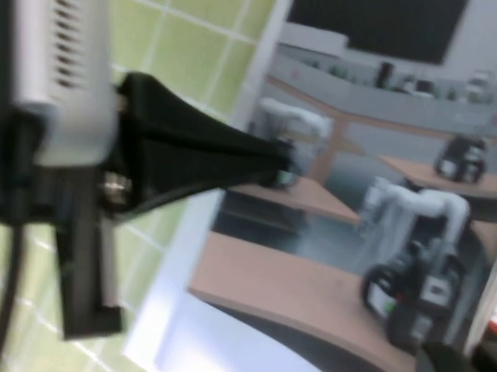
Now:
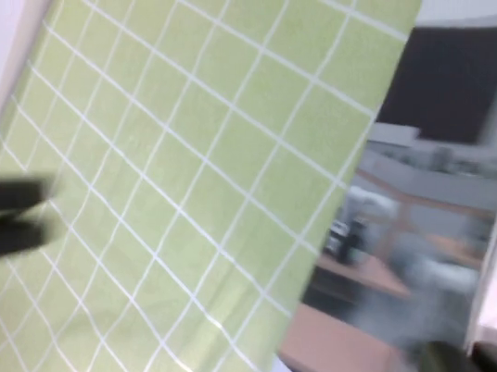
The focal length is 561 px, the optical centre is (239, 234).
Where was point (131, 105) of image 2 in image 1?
out of view
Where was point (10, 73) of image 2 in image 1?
out of view
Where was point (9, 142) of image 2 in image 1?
out of view
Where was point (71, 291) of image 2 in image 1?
out of view
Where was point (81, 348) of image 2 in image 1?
out of view
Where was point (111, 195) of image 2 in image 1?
out of view
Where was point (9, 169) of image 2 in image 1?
out of view
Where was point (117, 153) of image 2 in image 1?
out of view
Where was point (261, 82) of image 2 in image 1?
out of view
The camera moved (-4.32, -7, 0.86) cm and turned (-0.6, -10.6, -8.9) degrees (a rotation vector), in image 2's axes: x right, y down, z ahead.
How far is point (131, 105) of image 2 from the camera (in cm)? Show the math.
In image 1: out of view, so can't triangulate
Depth ≈ 44.2 cm
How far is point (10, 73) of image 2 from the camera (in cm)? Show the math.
In image 1: out of view, so can't triangulate
Depth ≈ 55.9 cm
